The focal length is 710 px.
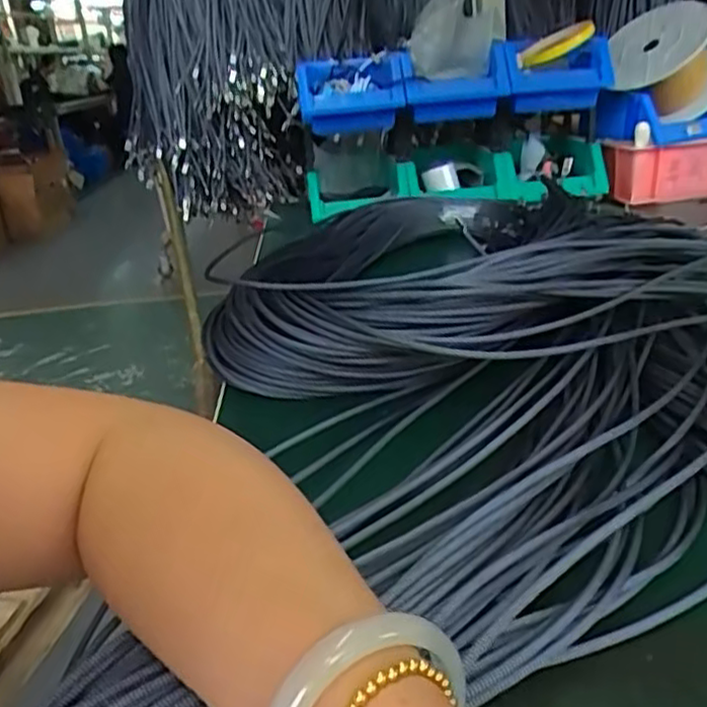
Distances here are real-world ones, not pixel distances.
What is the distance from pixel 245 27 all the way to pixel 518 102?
0.503 m

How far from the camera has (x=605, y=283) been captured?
0.457m

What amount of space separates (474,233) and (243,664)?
63.3 cm

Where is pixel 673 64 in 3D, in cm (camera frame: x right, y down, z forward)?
(40.2, -36.4, 88.8)

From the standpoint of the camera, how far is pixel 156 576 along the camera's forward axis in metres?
0.242

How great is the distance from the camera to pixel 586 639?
0.887 ft

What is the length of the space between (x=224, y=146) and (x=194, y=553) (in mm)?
1123

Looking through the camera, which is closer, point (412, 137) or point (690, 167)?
point (690, 167)

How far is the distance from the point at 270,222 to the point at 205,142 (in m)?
0.279

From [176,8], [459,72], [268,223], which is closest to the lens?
[459,72]

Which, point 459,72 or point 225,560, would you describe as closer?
point 225,560

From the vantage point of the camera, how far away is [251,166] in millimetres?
1274

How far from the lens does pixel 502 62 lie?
3.189ft

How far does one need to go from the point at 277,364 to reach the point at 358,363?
0.063 meters

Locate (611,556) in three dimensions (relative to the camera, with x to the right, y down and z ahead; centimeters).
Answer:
(10.6, 8.3, 29.0)

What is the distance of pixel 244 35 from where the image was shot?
114.3 cm

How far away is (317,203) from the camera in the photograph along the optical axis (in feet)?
2.967

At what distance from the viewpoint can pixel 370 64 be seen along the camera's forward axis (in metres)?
1.002

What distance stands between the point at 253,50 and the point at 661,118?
63.7 cm

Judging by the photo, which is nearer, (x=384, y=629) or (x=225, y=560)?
(x=384, y=629)

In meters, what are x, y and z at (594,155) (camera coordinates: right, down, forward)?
(0.324, -0.266, 0.949)

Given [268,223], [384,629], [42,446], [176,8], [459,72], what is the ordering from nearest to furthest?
[384,629], [42,446], [459,72], [268,223], [176,8]

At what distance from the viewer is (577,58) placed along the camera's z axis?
2.924 feet
